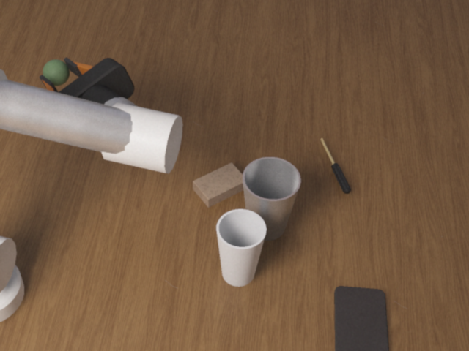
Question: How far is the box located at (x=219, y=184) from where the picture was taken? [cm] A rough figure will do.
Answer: 118 cm.

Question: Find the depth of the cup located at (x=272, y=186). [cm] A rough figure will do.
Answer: 114 cm.

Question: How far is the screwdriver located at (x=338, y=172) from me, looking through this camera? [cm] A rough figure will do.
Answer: 122 cm.

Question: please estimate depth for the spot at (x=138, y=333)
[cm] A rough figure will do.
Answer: 102 cm.

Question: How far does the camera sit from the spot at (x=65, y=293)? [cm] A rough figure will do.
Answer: 106 cm.

